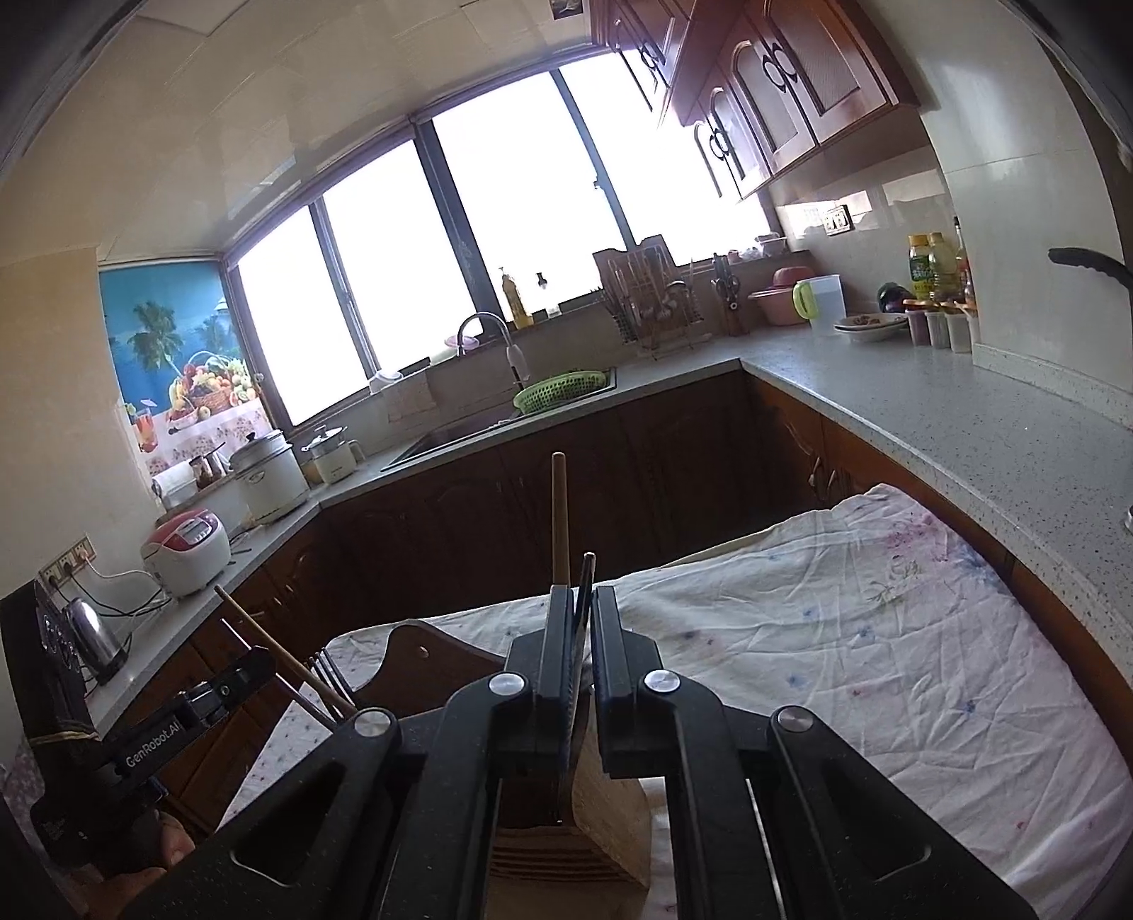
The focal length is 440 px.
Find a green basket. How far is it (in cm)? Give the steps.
Position in the image: (576, 384)
Endpoints: (515, 406), (604, 373)
Span in the image = sqrt((604 - 515)^2 + (406 - 373)^2) = 95 px
Real span ≈ 30.1 cm
Depth = focal length * real span / span in the image = 440 * 30.1 / 95 = 139.4 cm
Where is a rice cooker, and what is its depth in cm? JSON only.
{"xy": [273, 483], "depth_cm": 129.4}
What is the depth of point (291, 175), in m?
1.358
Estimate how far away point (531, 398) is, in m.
1.346
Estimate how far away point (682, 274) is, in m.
1.533
